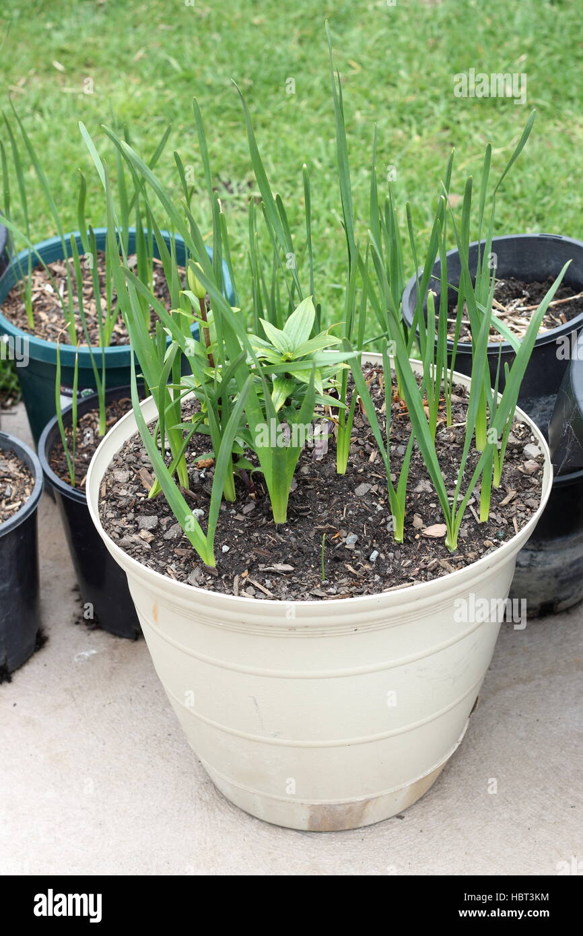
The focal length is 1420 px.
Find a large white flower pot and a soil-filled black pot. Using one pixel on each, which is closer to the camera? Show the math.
Large white flower pot: at (319, 678), depth ≈ 116.7 cm
Soil-filled black pot: at (87, 538), depth ≈ 151.2 cm
Comparison: 116.7 < 151.2
Closer to the camera: large white flower pot
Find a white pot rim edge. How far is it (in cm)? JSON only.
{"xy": [310, 605], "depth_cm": 110.7}
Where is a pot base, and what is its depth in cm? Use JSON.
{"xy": [324, 809], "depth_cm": 132.1}
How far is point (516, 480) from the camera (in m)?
1.26
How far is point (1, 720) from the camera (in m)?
1.50
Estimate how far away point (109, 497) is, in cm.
127.5
